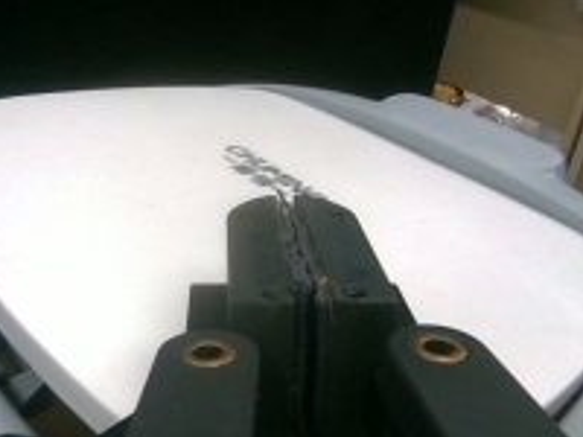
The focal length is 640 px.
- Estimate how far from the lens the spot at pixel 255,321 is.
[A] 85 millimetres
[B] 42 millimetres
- [A] 85 millimetres
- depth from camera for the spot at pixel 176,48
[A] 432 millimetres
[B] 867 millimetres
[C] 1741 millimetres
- [B] 867 millimetres
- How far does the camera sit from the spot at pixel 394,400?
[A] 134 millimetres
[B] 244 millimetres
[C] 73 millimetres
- [C] 73 millimetres
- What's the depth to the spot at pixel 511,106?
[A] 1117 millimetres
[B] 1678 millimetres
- [B] 1678 millimetres
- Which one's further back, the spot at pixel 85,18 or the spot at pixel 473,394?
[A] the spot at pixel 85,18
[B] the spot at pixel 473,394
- [A] the spot at pixel 85,18
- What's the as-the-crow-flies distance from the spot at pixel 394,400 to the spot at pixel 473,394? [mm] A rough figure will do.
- 9 millimetres
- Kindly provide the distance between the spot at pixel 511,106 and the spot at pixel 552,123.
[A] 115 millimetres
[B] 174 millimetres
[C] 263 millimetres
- [A] 115 millimetres
